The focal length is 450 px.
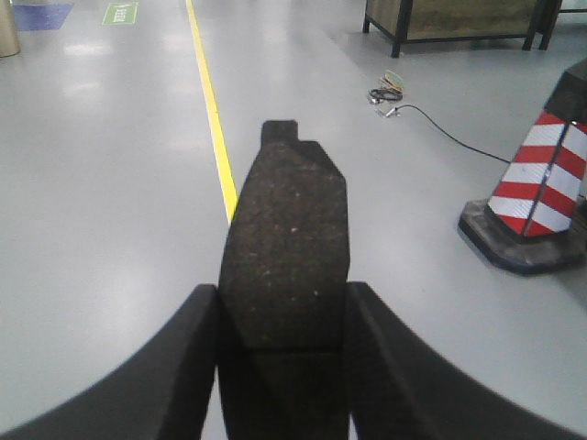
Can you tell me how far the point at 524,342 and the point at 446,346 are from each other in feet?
0.752

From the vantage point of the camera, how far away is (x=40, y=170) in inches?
79.00

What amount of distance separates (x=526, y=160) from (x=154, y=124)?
5.682ft

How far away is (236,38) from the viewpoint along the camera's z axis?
3546mm

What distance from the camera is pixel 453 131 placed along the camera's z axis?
2.358 meters

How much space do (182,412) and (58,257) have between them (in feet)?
5.469

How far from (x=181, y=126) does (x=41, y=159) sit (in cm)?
66.6

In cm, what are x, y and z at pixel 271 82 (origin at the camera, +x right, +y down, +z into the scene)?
(-6.8, -74.9, 284.3)

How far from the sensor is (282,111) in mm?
2523

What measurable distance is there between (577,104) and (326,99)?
1.511 meters

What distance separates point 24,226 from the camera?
1.690 meters

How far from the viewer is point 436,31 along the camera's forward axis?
10.600ft

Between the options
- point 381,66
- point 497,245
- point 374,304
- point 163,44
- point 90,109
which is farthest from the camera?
point 163,44

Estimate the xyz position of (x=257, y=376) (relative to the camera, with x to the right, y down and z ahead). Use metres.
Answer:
(-0.007, 0.046, 0.119)

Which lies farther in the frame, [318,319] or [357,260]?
[357,260]

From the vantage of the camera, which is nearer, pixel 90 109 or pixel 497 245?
pixel 497 245

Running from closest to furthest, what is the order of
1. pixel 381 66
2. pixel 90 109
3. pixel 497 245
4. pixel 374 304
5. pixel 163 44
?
pixel 374 304
pixel 497 245
pixel 90 109
pixel 381 66
pixel 163 44

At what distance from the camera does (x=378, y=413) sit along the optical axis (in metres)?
0.087

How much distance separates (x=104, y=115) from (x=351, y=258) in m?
1.619

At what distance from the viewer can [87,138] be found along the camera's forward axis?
2.236 metres

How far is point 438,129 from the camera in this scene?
2.372 m

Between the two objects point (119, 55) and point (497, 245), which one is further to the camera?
point (119, 55)

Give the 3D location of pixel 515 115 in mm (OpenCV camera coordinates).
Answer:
(1287, -476, 2513)
